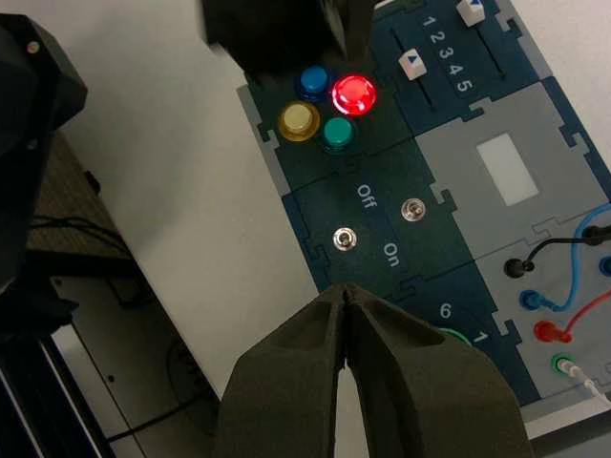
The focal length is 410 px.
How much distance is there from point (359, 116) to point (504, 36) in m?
0.122

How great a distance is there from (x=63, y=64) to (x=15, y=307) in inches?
8.42

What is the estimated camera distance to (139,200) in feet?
1.402

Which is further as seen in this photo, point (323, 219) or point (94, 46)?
point (94, 46)

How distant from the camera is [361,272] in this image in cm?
29.0

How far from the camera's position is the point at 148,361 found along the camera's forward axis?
58.6 cm

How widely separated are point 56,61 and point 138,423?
39.7cm

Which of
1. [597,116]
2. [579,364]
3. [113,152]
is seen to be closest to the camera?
[579,364]

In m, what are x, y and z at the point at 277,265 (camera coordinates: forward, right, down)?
(0.386, -0.026, 0.035)

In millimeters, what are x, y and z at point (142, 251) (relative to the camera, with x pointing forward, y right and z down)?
(417, -165, 23)

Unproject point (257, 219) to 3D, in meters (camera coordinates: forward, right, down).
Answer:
(0.398, -0.046, -0.009)

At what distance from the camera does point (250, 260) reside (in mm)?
393

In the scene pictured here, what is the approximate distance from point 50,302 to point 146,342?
0.804 feet

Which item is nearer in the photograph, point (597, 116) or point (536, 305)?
point (536, 305)

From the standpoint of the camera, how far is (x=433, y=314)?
0.907 ft

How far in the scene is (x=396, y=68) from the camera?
1.003ft

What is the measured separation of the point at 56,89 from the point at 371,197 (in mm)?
269

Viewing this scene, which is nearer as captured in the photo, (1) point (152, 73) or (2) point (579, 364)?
(2) point (579, 364)

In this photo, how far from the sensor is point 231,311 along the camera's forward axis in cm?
38.8

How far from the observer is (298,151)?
313 mm

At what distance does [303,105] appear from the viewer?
12.20 inches

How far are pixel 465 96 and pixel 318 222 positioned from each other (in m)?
0.142

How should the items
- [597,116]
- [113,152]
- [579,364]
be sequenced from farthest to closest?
[113,152], [597,116], [579,364]
